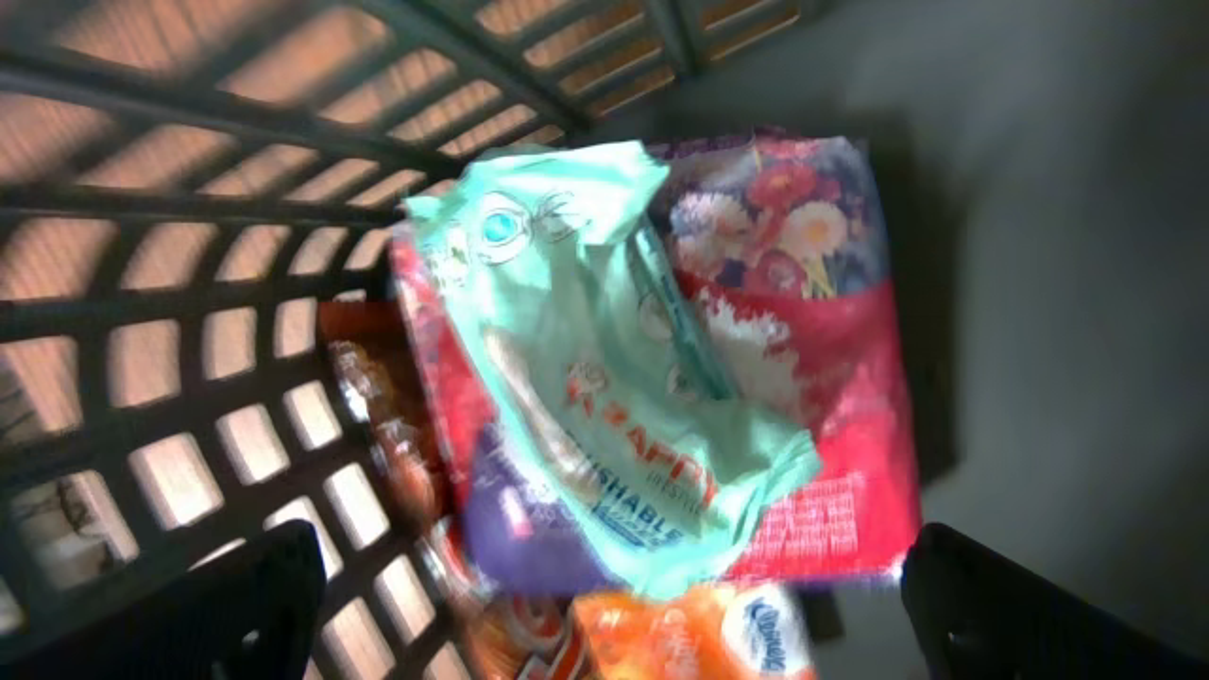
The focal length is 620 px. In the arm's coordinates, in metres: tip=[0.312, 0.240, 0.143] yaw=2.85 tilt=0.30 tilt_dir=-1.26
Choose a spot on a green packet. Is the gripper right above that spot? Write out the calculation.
Green packet: at (665, 459)
Spot straight below the gripper: (632, 472)
Offset right in the picture ~ 0.007 m
Offset up in the picture ~ 0.001 m
Picture right, in the arm's axes = (cos(yaw), sin(yaw)) = (cos(2.85), sin(2.85)) = (-0.958, 0.287)
Picture up, in the arm's axes = (-sin(yaw), cos(yaw)) = (-0.287, -0.958)
Move = offset right * picture right + offset up * picture up = 0.007 * (-0.958, 0.287) + 0.001 * (-0.287, -0.958) = (-0.007, 0.001) m
New position = tip + move = (0.312, 0.240) + (-0.007, 0.001) = (0.305, 0.241) m
Distance to move = sqrt((-0.007)**2 + 0.001**2) = 0.007 m
Lined up (within 0.02 m)? 0.007 < 0.02, so yes
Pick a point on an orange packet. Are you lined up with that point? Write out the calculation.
Orange packet: at (720, 633)
Spot straight below the gripper: (632, 472)
Offset right in the picture ~ 0.022 m
Offset up in the picture ~ -0.085 m
Picture right, in the arm's axes = (cos(yaw), sin(yaw)) = (cos(2.85), sin(2.85)) = (-0.958, 0.287)
Picture up, in the arm's axes = (-sin(yaw), cos(yaw)) = (-0.287, -0.958)
Move = offset right * picture right + offset up * picture up = 0.022 * (-0.958, 0.287) + (-0.085) * (-0.287, -0.958) = (0.003, 0.088) m
New position = tip + move = (0.312, 0.240) + (0.003, 0.088) = (0.315, 0.328) m
Distance to move = sqrt(0.003**2 + 0.088**2) = 0.088 m
Lined up (within 0.02 m)? 0.088 >= 0.02, so no
